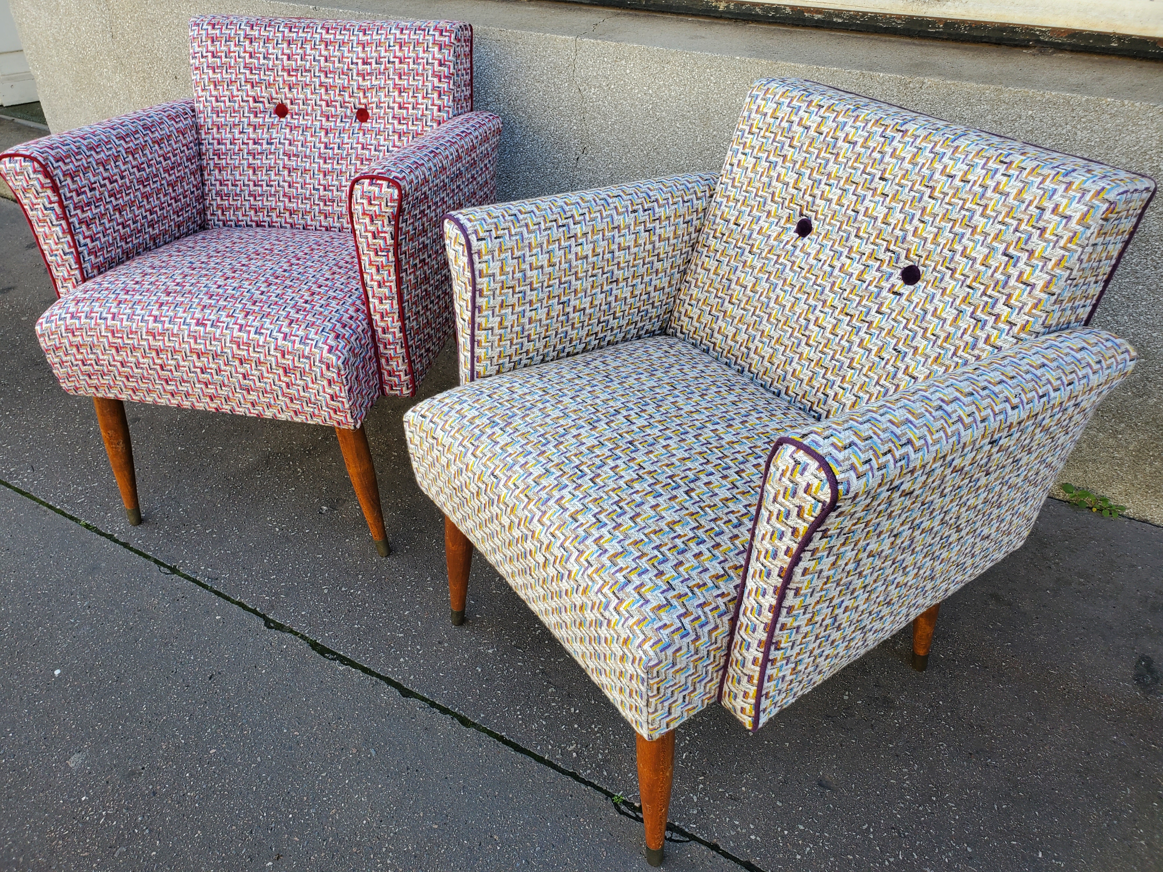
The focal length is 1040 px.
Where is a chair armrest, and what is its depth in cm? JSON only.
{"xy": [901, 507], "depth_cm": 111.7}
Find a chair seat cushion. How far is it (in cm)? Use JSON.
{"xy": [614, 507], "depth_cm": 125.5}
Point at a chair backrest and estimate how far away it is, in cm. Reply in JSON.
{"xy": [315, 108], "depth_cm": 199.6}
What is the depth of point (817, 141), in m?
1.489
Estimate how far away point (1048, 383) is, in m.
1.170
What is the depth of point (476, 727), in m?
1.537
